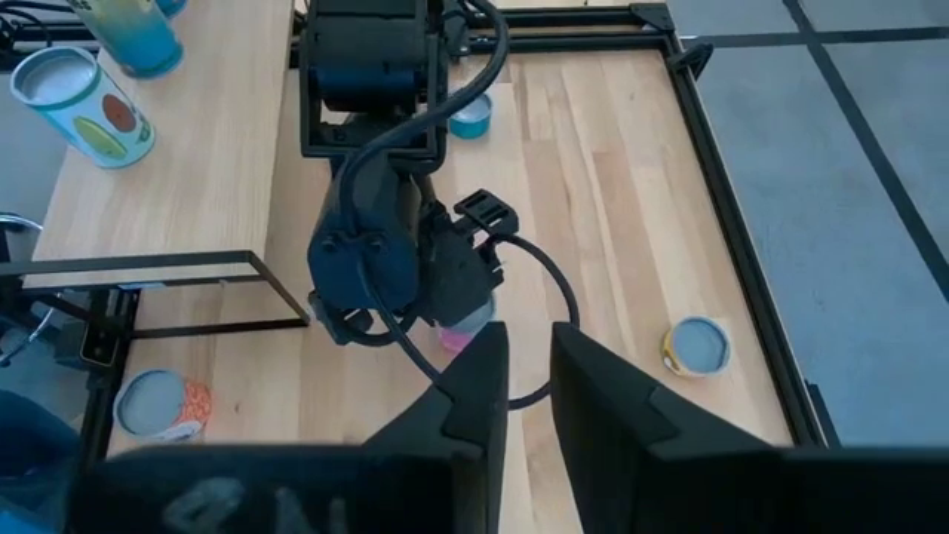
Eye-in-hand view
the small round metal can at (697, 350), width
Roughly 70 mm.
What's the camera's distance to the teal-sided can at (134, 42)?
Roughly 460 mm.
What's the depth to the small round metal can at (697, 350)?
Roughly 520 mm.
